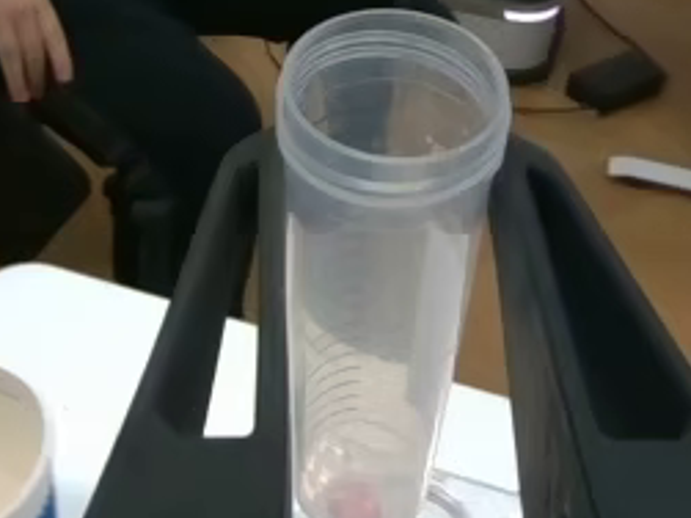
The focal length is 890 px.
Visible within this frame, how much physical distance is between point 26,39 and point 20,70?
0.03 meters

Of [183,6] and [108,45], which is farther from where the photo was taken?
[183,6]

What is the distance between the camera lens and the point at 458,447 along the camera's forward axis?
40.7 cm

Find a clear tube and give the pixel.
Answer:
(392,285)

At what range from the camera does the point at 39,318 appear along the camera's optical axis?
449 millimetres

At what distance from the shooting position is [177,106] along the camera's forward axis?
0.88 meters

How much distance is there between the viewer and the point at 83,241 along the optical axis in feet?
4.97

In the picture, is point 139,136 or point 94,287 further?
point 139,136

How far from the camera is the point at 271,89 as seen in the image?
1902 millimetres

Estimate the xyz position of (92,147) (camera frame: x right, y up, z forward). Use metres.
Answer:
(-0.255, 0.113, 0.882)

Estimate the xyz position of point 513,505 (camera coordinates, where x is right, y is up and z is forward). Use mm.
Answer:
(70, -102, 382)

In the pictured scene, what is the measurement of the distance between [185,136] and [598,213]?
0.99m

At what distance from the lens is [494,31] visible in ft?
6.09

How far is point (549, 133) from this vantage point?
181.9 centimetres

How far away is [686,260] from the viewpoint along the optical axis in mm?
1565

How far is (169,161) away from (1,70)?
0.608 ft

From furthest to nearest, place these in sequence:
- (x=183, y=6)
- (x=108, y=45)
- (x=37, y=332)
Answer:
(x=183, y=6), (x=108, y=45), (x=37, y=332)

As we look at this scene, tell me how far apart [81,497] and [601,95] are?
1.66 meters
